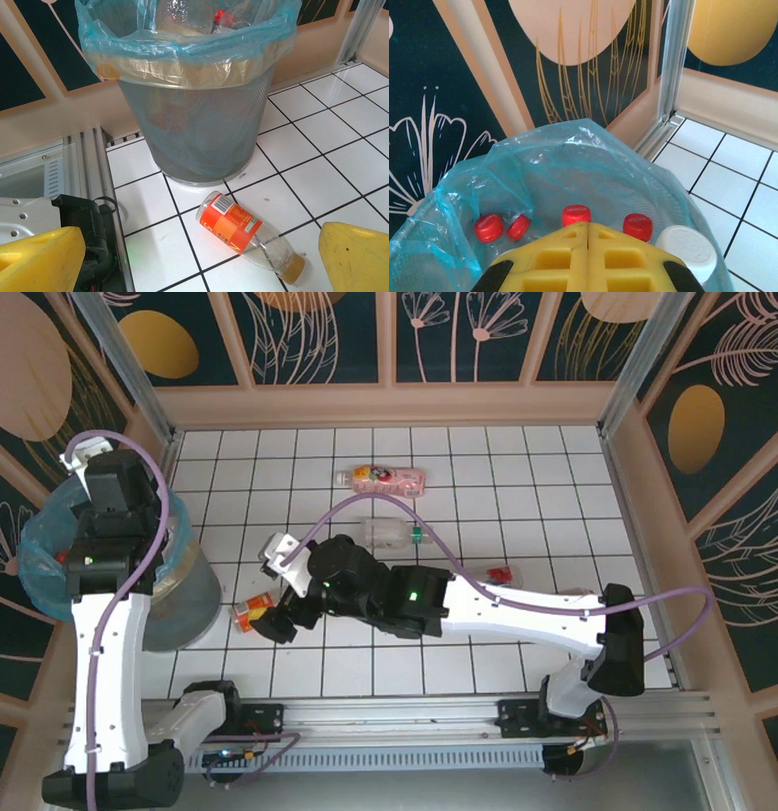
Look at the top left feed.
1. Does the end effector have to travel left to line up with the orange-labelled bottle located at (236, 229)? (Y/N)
N
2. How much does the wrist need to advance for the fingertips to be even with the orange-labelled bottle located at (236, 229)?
7.1 inches
